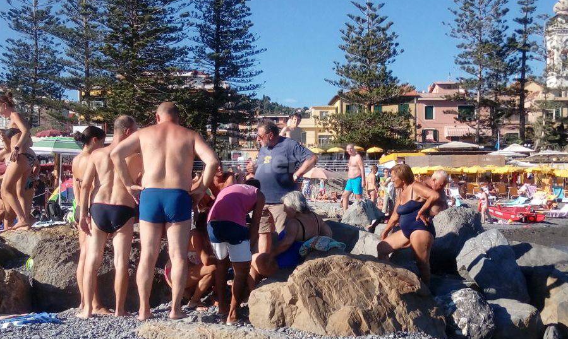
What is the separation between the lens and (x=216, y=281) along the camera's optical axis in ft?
16.0

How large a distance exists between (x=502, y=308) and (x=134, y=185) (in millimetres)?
3337

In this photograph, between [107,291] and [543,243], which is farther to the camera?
[543,243]

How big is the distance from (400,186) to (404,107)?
3660 centimetres

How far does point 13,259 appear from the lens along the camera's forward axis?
6491 millimetres

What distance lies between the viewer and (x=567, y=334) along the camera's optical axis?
558cm

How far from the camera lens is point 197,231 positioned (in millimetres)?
5202

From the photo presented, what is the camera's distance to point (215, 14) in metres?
29.3

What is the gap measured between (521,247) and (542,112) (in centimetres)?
3601

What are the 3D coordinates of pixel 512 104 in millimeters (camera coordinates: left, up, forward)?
(-14874, 4230, 37803)

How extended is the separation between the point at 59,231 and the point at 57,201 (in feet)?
15.5

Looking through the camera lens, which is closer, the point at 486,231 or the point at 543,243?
the point at 486,231

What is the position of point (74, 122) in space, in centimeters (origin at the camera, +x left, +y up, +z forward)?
(1039, 233, 2952)

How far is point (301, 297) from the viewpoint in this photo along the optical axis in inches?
174

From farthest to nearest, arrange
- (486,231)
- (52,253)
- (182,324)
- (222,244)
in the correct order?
(486,231)
(52,253)
(222,244)
(182,324)

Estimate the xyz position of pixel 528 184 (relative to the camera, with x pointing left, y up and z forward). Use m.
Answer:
(-8.65, -0.54, 20.59)

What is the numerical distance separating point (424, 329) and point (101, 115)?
23204 mm

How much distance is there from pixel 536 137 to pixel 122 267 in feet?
127

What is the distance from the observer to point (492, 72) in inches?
1456

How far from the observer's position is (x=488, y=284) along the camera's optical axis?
6.20m

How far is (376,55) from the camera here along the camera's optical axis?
34277 mm

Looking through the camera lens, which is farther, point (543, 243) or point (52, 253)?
point (543, 243)

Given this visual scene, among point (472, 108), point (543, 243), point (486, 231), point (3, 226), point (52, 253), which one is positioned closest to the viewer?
point (52, 253)
